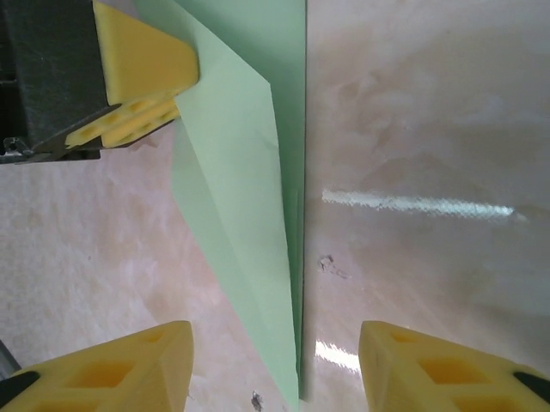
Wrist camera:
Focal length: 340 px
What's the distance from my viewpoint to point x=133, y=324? It's roughly 234 mm from the lens.
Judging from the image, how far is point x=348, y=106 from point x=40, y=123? It comes to 104 mm.
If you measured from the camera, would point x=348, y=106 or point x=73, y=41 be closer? Pretty sure it's point x=73, y=41.
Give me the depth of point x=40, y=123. It's about 105 mm away.
